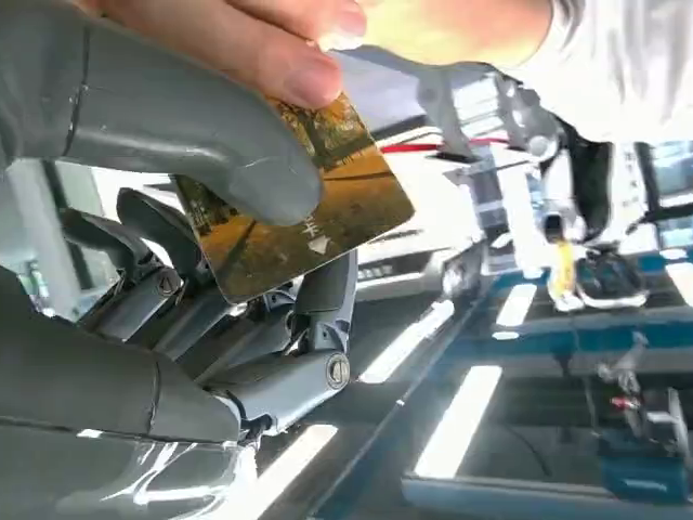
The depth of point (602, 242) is 6 feet.
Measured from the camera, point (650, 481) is 6 feet away.
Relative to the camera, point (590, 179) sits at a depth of 5 feet.
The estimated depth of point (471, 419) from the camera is 10 feet.
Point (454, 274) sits 16 feet from the camera.
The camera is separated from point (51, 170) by 10 feet.
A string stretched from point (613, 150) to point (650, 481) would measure 4 feet.
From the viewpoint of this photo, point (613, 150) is 5 feet away.
